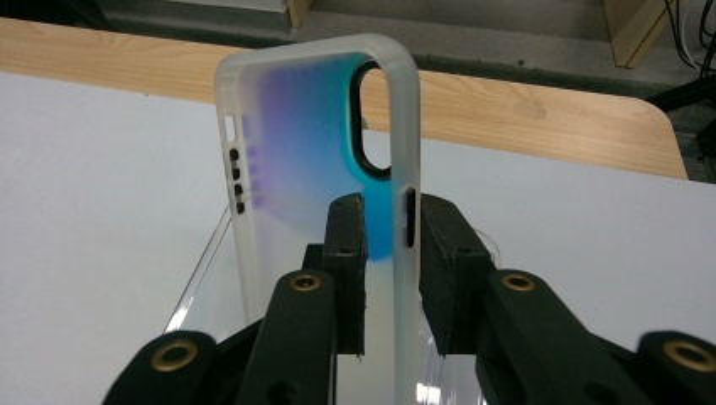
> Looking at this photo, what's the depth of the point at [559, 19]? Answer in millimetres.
About 1387 mm
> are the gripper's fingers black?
yes, they're black
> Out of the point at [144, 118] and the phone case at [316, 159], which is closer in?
The phone case at [316, 159]
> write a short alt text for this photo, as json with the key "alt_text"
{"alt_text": "a black gripper around the edge of a frosted phone case with a blue and purple tint, above a white table"}
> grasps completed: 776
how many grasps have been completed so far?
776 grasps have been completed so far.
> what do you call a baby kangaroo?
a baby kangaroo is called a joey.
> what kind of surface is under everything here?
it's a white tabletop with a light wood strip along the far side.
